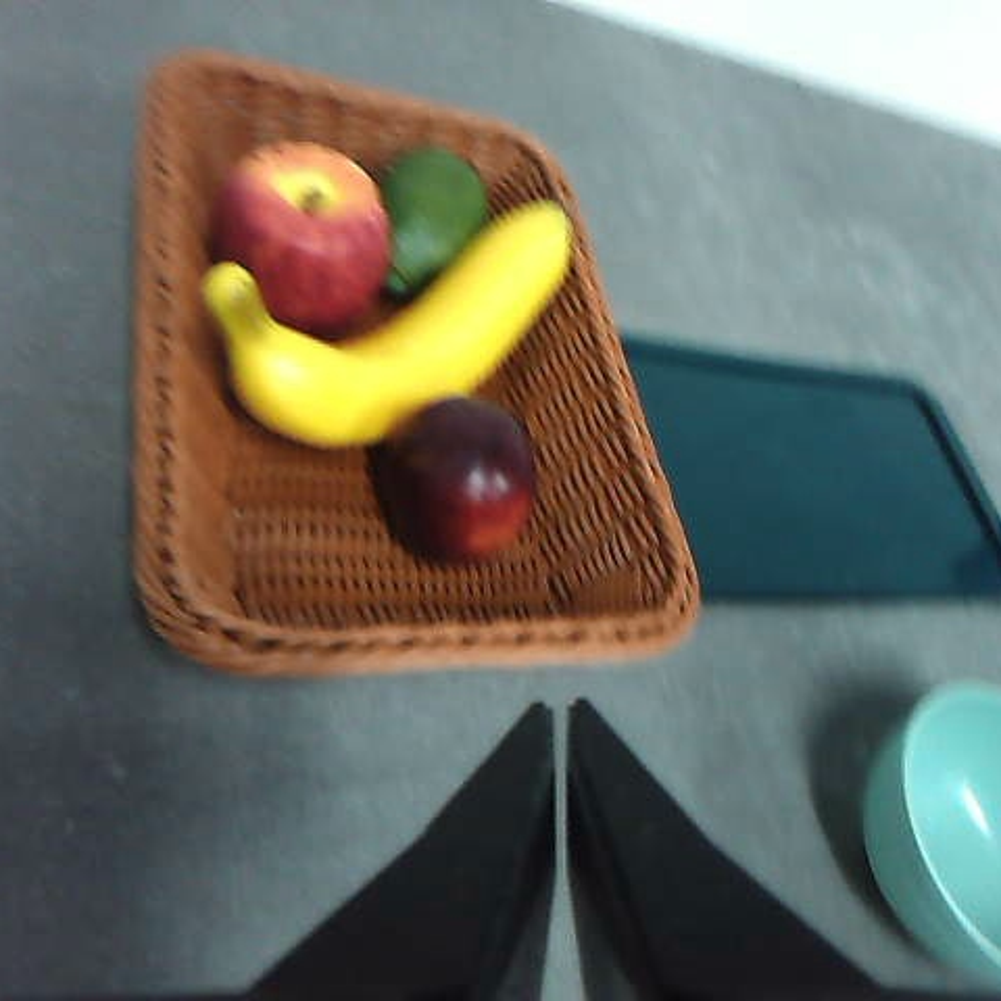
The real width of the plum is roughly 6 cm.
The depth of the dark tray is 52 cm.
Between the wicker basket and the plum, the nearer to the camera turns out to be the wicker basket.
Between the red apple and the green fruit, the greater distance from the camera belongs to the green fruit.
